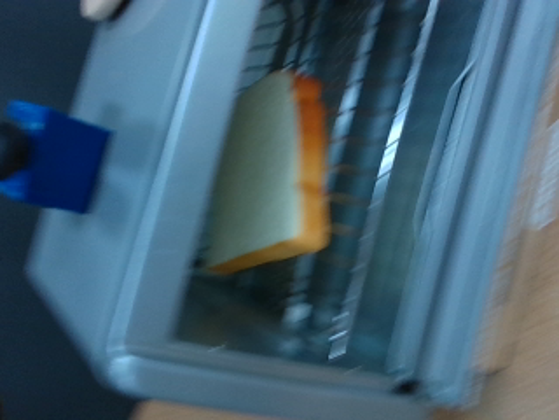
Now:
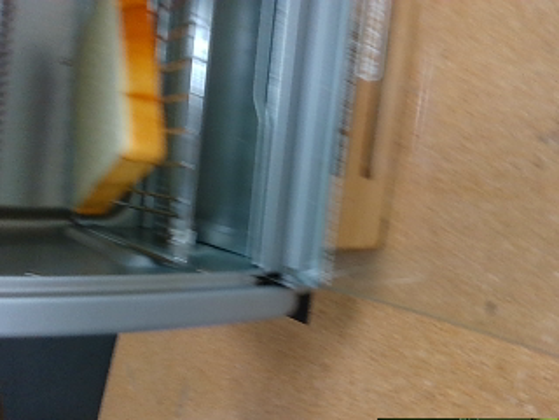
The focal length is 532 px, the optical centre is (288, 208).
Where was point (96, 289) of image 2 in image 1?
[263, 375]
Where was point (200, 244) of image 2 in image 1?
[311, 326]
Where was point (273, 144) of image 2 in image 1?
[429, 256]
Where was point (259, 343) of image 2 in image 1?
out of view
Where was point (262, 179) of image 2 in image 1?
[413, 287]
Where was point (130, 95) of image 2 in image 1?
[302, 186]
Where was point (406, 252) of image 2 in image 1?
[530, 380]
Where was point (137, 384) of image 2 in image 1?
out of view
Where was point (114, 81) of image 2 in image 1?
[285, 170]
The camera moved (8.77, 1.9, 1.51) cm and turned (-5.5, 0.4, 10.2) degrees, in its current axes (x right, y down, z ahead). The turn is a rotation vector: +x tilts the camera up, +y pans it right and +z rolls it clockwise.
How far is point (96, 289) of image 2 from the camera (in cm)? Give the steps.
Same point in image 1: (263, 375)
Lens distortion: small
Corrected for the turn = (263, 375) rotated by (5.5, -0.4, -10.2) degrees = (285, 323)
Parallax in x = 285 - 96 = 189 px
Pixels from centre = 285 - 288 = -3 px
Depth = (focal length × move right - pixels from centre × move ahead) / parallax = (532 × 8.77 - (-3) × 1.51) / 189 = (4665.64 - (-4.53)) / 189 = 4670.17 / 189 = 24.7 cm
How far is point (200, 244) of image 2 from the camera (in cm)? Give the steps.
Same point in image 1: (311, 326)
Lens distortion: small
Corrected for the turn = (311, 326) rotated by (5.5, -0.4, -10.2) degrees = (323, 268)
Parallax in x = 323 - 200 = 123 px
Pixels from centre = 323 - 288 = 35 px
Depth = (focal length × move right - pixels from centre × move ahead) / parallax = (532 × 8.77 - 35 × 1.51) / 123 = (4665.64 - 52.85) / 123 = 4612.79 / 123 = 37.5 cm
